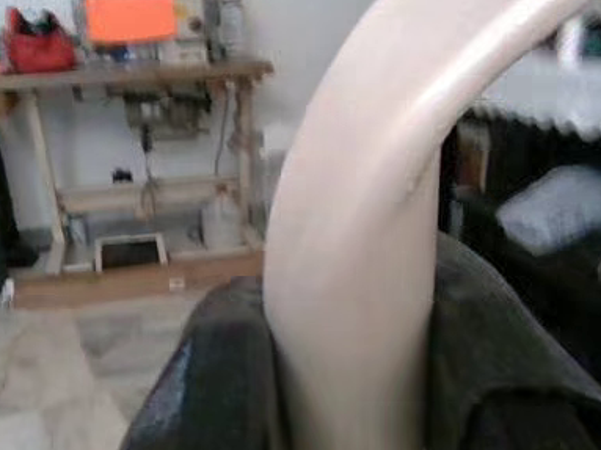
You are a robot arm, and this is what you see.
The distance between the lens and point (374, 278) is 0.07 m.
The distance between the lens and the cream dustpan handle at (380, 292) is 0.07 m.
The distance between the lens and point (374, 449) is 0.08 m.
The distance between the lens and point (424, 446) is 0.08 m.
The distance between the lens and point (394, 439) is 0.08 m.
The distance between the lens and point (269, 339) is 0.08 m.
